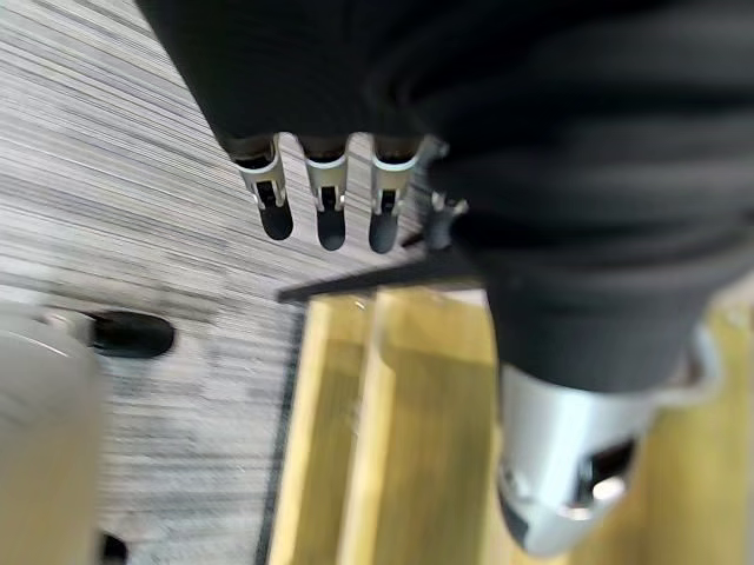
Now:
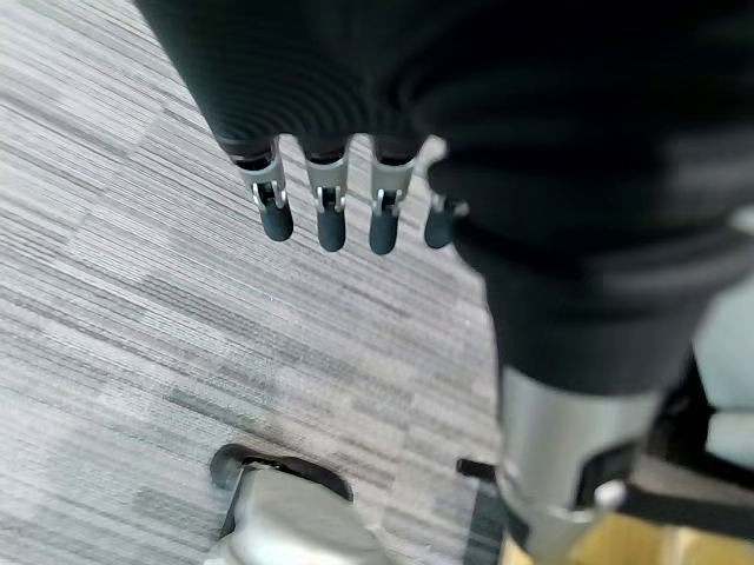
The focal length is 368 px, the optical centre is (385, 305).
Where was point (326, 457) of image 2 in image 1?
[142, 302]
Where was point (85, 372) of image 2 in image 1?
out of view
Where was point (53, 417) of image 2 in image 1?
out of view
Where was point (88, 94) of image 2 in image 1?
out of view
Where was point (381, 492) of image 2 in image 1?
[205, 325]
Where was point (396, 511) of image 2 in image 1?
[222, 337]
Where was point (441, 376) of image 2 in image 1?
[254, 223]
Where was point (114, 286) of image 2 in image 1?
out of view
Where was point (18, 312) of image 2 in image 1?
out of view
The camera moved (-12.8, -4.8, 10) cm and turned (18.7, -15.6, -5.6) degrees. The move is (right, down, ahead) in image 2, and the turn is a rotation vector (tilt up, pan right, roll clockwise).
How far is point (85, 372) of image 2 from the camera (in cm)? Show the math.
Same point in image 1: out of view, so can't triangulate
Depth by eye ≈ 43.5 cm
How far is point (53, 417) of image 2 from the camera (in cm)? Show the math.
Same point in image 1: out of view, so can't triangulate
Depth by eye ≈ 41.4 cm
